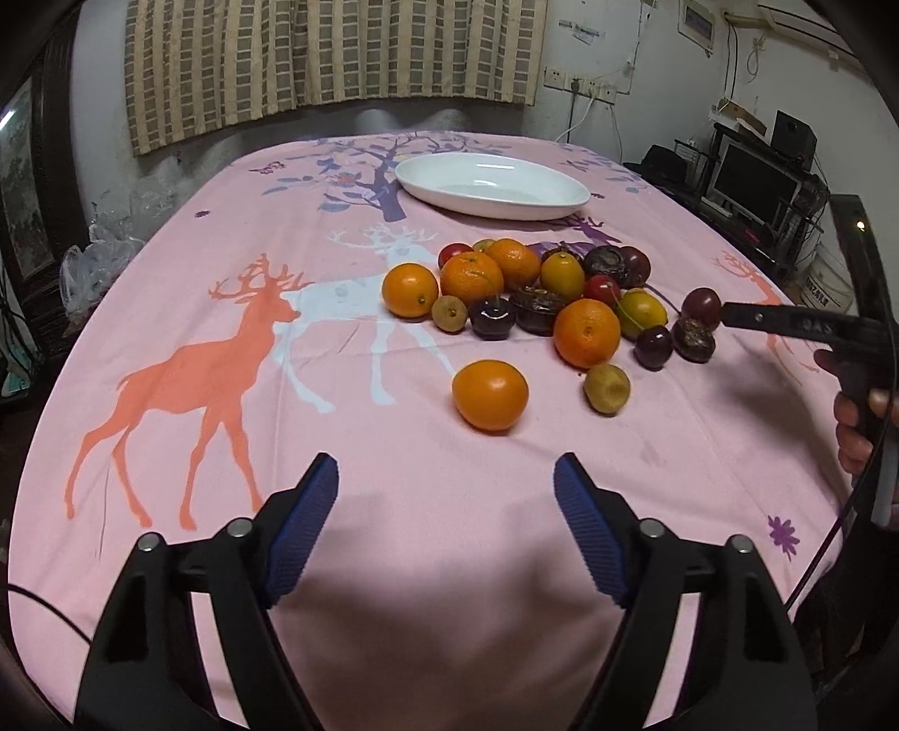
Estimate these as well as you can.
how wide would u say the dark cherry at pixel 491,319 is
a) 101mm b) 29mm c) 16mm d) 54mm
b) 29mm
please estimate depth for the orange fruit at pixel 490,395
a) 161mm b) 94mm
a) 161mm
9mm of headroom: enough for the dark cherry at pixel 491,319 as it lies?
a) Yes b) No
b) No
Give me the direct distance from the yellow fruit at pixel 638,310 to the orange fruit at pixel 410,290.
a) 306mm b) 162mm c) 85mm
b) 162mm
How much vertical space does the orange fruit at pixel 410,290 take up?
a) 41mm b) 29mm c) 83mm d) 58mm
b) 29mm
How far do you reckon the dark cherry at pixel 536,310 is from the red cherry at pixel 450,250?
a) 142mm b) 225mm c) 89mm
c) 89mm
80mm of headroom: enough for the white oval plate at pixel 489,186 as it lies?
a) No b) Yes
b) Yes
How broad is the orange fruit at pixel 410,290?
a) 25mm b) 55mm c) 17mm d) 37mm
d) 37mm
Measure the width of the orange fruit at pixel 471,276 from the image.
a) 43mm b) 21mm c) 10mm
a) 43mm
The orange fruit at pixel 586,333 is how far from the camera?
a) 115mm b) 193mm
b) 193mm
